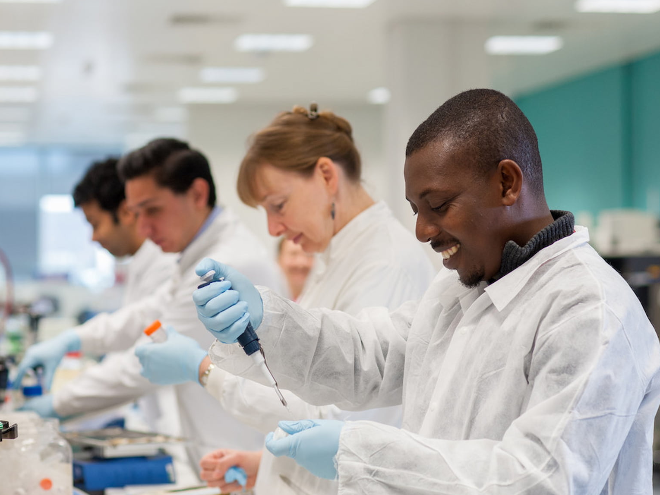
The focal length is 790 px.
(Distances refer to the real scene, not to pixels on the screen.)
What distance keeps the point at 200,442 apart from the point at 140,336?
75 cm

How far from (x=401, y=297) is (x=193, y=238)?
3.27 ft

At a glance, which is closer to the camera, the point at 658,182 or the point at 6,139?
the point at 658,182

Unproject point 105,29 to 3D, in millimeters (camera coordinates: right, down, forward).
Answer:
(-1827, -1774, 6443)

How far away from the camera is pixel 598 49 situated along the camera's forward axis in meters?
7.28

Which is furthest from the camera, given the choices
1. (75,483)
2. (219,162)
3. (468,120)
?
(219,162)

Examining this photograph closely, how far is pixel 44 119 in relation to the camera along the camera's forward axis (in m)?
10.8

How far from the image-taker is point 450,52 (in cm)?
645

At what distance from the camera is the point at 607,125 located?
7.87 m

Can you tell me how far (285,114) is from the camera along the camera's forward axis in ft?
6.15

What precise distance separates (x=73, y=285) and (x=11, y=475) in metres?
7.91

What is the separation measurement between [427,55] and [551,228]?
18.0ft

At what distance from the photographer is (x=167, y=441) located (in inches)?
79.3

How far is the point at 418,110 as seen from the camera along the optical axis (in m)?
6.32

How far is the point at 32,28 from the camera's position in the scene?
628 centimetres

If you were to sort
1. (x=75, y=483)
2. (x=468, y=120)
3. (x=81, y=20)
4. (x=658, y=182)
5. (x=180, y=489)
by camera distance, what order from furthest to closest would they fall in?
(x=658, y=182)
(x=81, y=20)
(x=75, y=483)
(x=180, y=489)
(x=468, y=120)

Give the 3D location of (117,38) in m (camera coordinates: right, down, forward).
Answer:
(-1.81, -1.78, 6.71)

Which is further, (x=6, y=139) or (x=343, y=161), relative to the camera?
(x=6, y=139)

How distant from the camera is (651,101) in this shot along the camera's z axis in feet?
24.4

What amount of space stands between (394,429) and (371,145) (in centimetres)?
922

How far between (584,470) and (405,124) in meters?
5.53

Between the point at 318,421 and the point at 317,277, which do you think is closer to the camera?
the point at 318,421

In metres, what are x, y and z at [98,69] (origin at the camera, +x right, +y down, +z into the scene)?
(-2.31, -1.77, 7.87)
